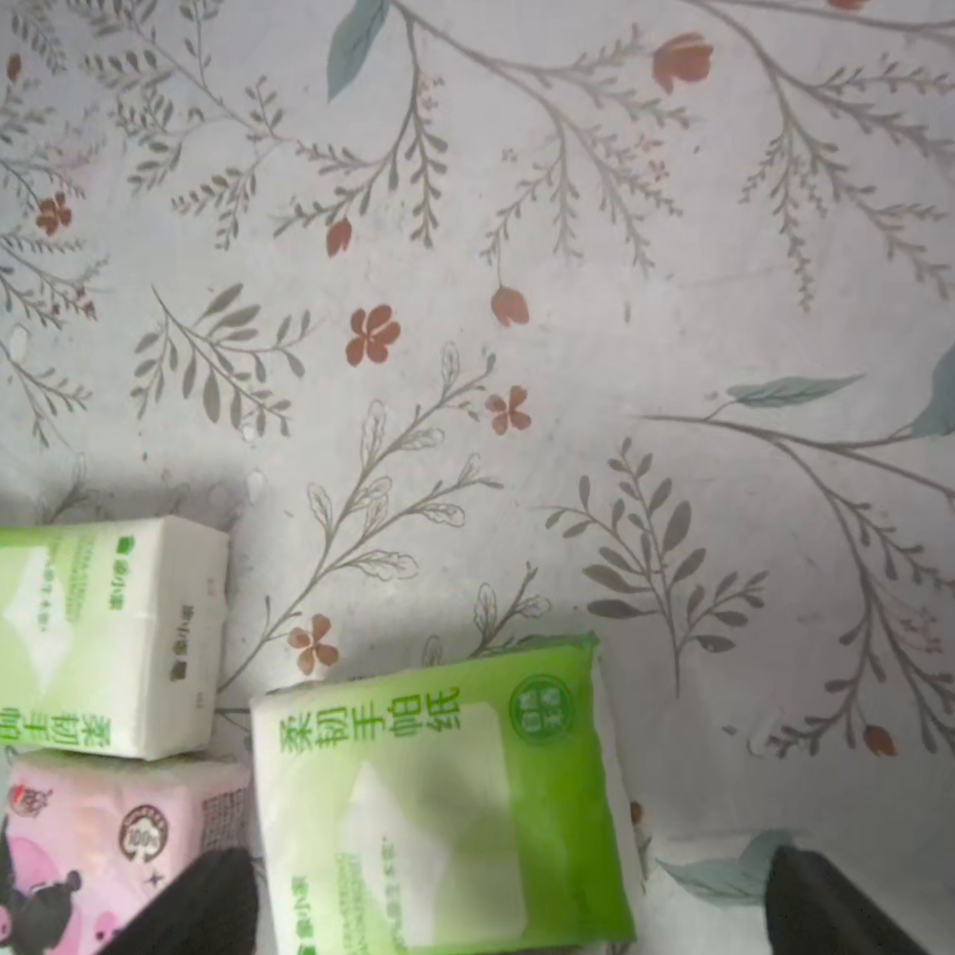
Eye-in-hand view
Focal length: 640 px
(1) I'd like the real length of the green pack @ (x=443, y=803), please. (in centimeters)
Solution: 7.4 cm
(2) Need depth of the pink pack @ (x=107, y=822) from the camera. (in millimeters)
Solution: 140 mm
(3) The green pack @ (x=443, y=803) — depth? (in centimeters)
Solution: 12.5 cm
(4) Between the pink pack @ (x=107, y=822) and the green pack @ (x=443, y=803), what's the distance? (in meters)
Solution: 0.078 m
